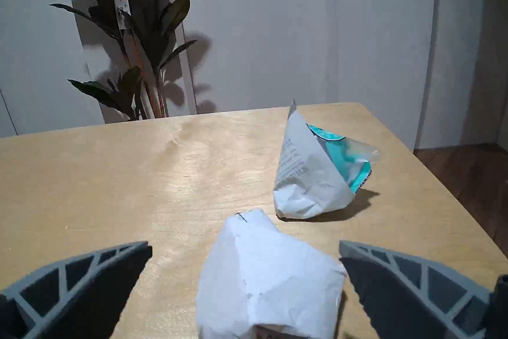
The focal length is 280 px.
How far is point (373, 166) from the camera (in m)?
0.324
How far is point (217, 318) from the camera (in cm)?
14.8
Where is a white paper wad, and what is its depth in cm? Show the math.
Position in the image: (310, 188)
Opposite edges: (285, 217), (333, 133)
Apparent size = √((333 − 285)² + (217 − 133)²) = 97 px
Real size ≈ 8.7 cm
Depth = focal length × real size / apparent size = 280 × 8.7 / 97 = 25.1 cm
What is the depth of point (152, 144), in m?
0.442
